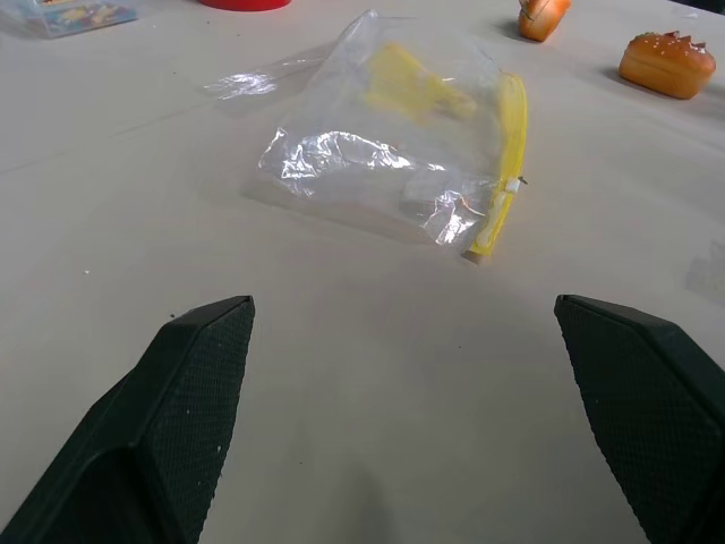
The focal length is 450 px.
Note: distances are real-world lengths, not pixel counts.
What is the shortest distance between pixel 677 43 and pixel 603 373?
42.7 centimetres

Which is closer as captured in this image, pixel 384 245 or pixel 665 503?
pixel 665 503

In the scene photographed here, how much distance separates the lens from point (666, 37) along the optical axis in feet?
1.253

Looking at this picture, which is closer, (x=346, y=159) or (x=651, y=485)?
(x=651, y=485)

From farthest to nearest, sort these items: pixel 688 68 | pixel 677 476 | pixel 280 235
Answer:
pixel 688 68
pixel 280 235
pixel 677 476

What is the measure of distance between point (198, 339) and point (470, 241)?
0.157 m

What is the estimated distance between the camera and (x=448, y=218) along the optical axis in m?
0.214

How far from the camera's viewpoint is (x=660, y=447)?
67 millimetres

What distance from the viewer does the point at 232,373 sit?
0.087m

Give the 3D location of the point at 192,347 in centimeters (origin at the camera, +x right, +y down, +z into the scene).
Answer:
(-2.7, 1.0, 7.0)

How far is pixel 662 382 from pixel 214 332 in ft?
0.235

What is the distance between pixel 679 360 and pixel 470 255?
138mm

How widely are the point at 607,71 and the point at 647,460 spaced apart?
0.453m

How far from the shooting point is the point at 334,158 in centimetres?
22.6

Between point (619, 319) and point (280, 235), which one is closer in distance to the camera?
point (619, 319)

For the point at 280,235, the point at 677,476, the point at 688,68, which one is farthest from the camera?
the point at 688,68

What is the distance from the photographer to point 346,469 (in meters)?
0.130

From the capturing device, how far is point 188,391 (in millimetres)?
67

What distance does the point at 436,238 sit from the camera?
0.676ft

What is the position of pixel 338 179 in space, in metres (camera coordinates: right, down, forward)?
(-0.013, -0.049, 0.217)

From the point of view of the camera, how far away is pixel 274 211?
0.210 metres

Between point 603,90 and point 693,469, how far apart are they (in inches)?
16.13

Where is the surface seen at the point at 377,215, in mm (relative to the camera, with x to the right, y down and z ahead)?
(6, -31, 214)
